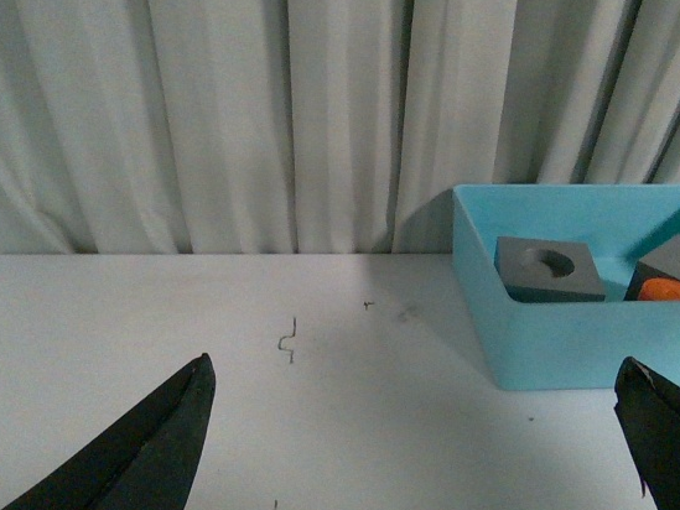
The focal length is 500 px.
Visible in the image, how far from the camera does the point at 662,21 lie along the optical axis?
474 mm

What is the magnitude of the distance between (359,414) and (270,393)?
0.268 ft

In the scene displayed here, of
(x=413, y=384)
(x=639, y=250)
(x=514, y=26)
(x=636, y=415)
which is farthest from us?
(x=639, y=250)

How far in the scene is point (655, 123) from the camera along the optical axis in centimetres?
52.9

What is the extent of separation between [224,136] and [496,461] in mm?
411

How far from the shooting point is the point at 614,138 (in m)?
0.541

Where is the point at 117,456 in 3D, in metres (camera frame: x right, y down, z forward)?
(-0.032, 0.029, 0.072)

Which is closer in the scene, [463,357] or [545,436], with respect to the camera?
[545,436]

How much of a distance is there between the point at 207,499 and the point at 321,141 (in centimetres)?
35.9

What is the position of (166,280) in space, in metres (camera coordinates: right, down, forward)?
(-0.203, 0.030, 0.587)

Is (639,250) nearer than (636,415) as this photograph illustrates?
No

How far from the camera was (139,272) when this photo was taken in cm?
60.3

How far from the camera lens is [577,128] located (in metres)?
0.542

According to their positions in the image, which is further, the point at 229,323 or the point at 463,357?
the point at 229,323

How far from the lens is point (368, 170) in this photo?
56.5 centimetres

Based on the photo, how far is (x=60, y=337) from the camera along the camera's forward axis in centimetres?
50.6

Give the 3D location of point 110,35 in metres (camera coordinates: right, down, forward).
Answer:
(-0.221, -0.213, 0.485)

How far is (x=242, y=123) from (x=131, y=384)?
0.282 metres

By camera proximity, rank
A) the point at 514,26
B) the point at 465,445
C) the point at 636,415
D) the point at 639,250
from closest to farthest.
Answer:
the point at 636,415 < the point at 465,445 < the point at 514,26 < the point at 639,250

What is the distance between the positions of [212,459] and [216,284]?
0.787ft

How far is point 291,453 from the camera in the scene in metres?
0.384

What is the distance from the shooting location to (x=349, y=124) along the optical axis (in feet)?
1.747

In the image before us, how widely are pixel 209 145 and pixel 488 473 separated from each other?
419 millimetres
